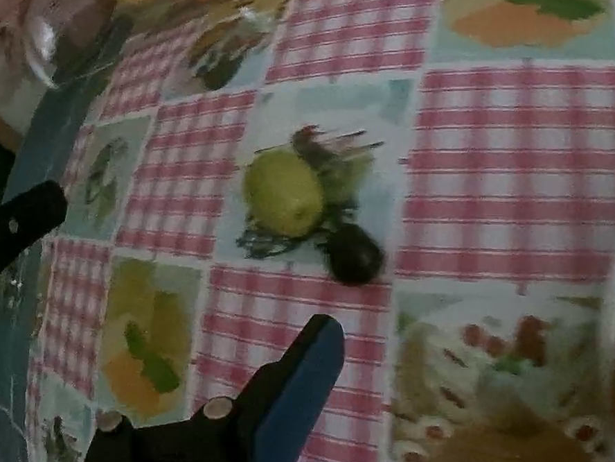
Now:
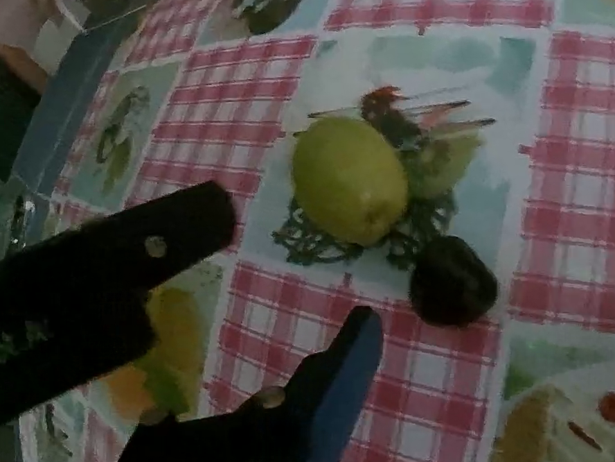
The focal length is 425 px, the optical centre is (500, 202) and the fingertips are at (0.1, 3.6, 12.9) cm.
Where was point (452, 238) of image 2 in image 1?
[351, 224]
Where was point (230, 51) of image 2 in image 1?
[192, 105]
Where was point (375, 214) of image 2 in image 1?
[301, 214]
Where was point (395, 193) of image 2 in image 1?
[315, 201]
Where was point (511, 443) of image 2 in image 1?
[406, 368]
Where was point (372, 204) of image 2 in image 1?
[299, 208]
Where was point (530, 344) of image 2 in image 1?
[411, 294]
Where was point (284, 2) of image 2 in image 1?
[230, 62]
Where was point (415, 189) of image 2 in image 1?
[329, 197]
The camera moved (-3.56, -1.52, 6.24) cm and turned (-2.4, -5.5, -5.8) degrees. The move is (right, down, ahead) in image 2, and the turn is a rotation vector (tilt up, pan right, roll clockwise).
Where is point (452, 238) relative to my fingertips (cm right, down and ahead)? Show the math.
Same point in image 1: (351, 224)
Lens distortion: too large to triangulate
Estimated depth ≈ 13.0 cm
Right of the camera = (x - centre x) * depth / focal length = (452 - 500) * 13.0 / 425 = -1.5 cm
Down from the camera = (y - centre y) * depth / focal length = (238 - 202) * 13.0 / 425 = 1.1 cm
From the fingertips = (right, down, depth) - fingertips = (-1.5, 1.1, 13.0) - (0.1, 3.6, 12.9) = (-1.6, -2.5, 0.1) cm
Would closing now pinch that exact spot? no
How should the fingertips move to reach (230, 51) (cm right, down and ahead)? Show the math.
Same point in image 1: (192, 105)
Lens distortion: too large to triangulate
Estimated depth ≈ 21.2 cm
Right of the camera ≈ -16.7 cm
Down from the camera ≈ -9.3 cm
From the fingertips = (right, down, depth) - fingertips = (-16.7, -9.3, 21.2) - (0.1, 3.6, 12.9) = (-16.8, -12.9, 8.3) cm
Would closing now pinch that exact spot? no
